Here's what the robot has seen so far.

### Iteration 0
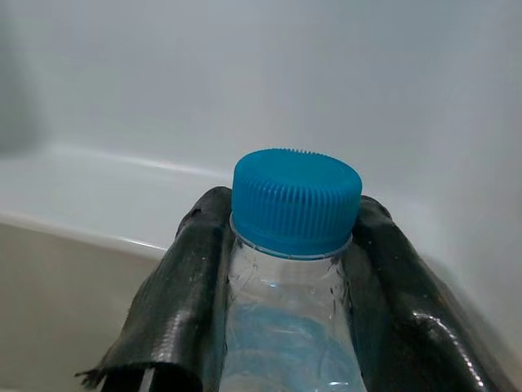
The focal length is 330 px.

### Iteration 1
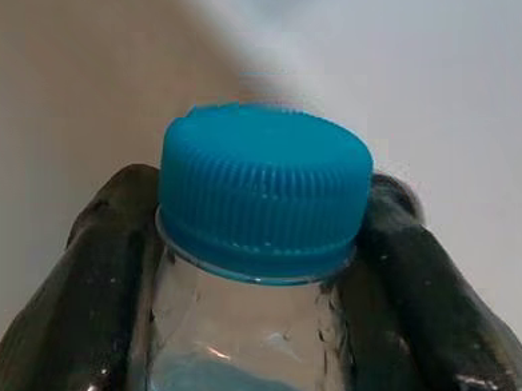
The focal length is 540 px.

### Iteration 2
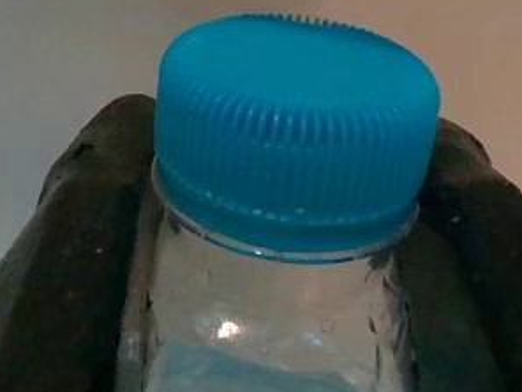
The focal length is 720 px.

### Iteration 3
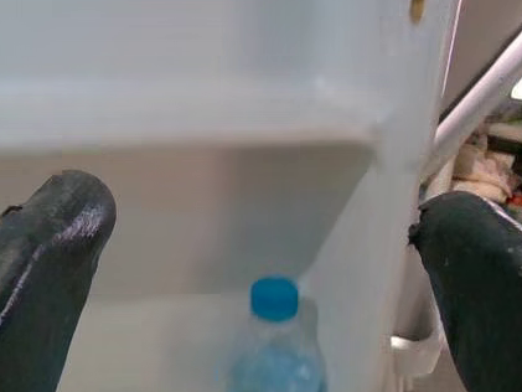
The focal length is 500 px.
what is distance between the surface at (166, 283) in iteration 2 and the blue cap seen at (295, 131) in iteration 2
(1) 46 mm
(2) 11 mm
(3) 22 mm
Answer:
(3)
